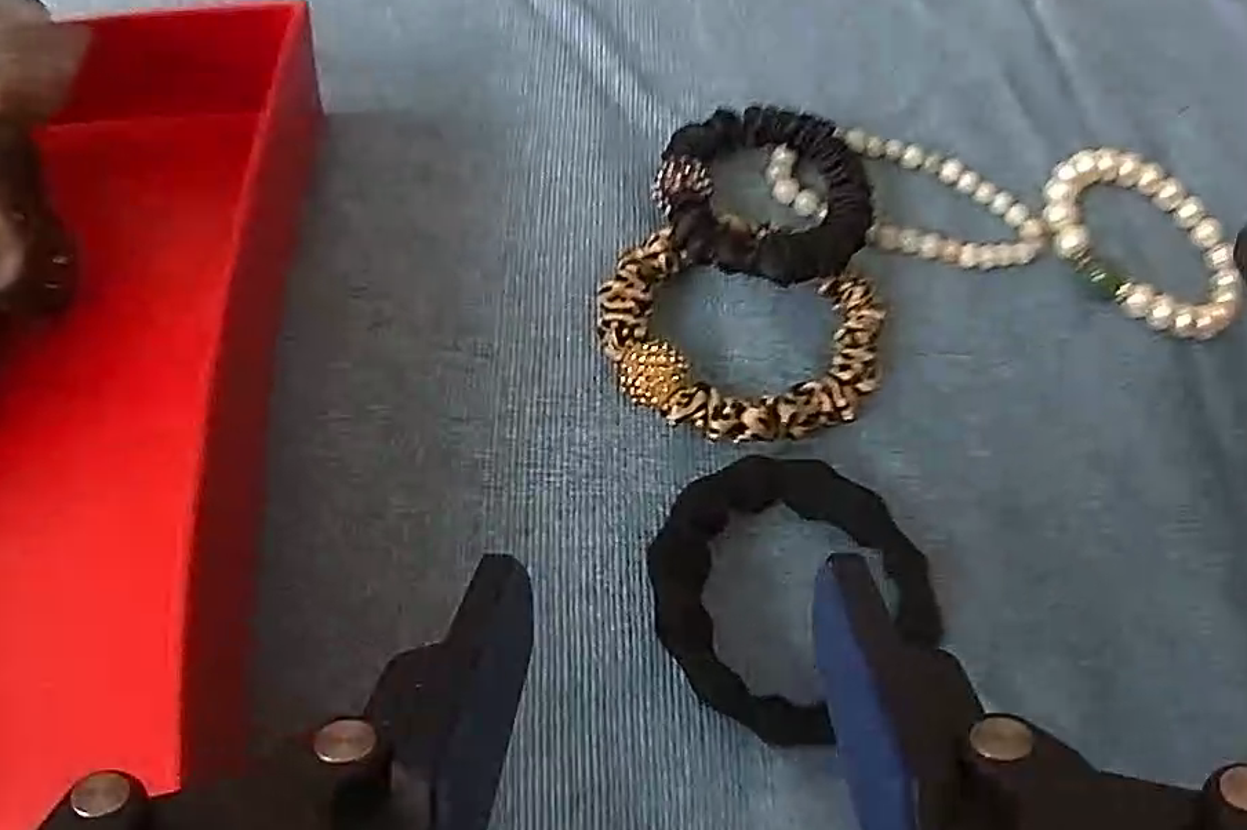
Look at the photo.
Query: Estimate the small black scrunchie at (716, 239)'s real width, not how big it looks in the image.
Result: Roughly 4.9 cm.
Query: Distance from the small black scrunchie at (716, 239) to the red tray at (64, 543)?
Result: Roughly 14.7 cm.
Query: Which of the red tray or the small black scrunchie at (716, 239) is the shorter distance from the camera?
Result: The red tray.
